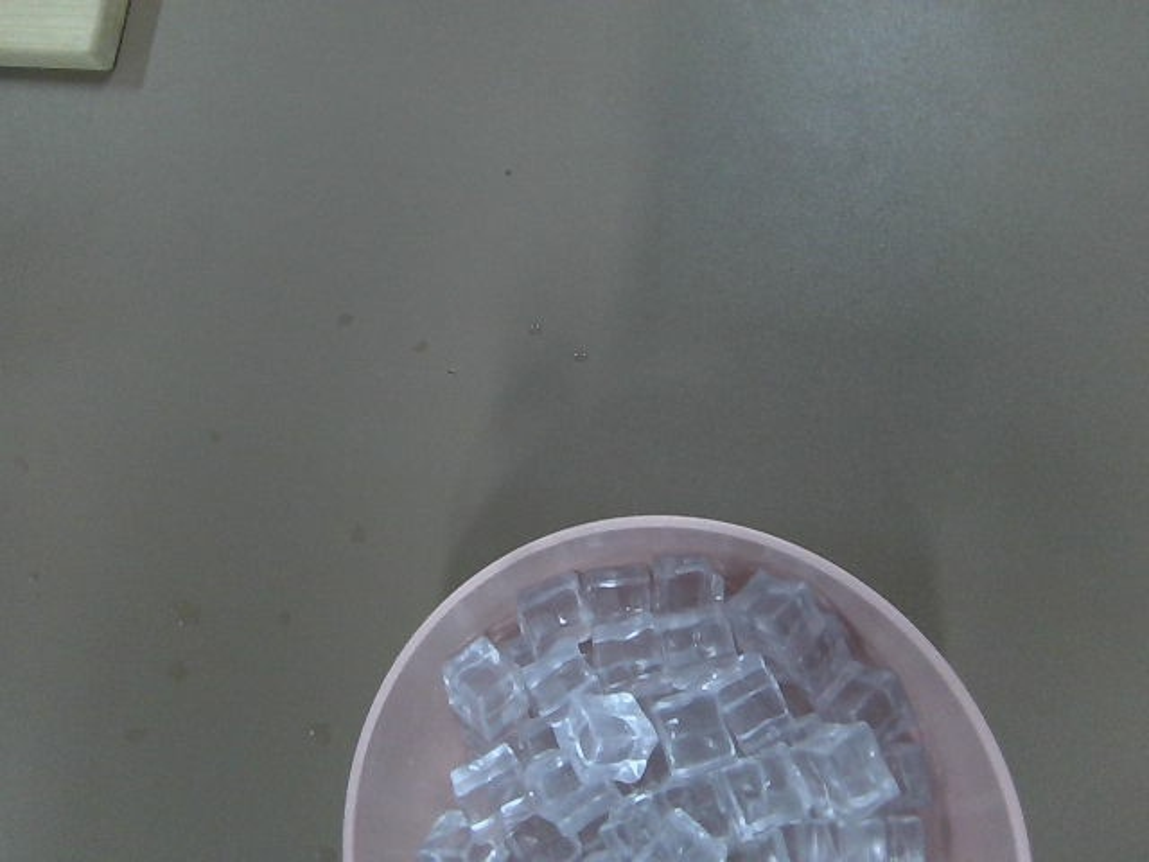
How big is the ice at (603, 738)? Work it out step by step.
True size ≈ 3.3 cm
Opposite edges: (557, 738), (656, 738)
Size in pixels = 656 − 557 = 99 px
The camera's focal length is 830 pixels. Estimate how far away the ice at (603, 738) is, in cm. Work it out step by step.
Distance from the camera = focal length × true size ÷ size in pixels = 830 × 3.3 ÷ 99 = 27.7 cm
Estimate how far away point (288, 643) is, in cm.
38.1
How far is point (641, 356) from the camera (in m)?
0.361
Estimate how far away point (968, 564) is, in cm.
32.4
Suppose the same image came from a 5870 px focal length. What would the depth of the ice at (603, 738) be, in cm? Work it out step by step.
Distance from the camera = focal length × true size ÷ size in pixels = 5870 × 3.3 ÷ 99 = 195.7 cm
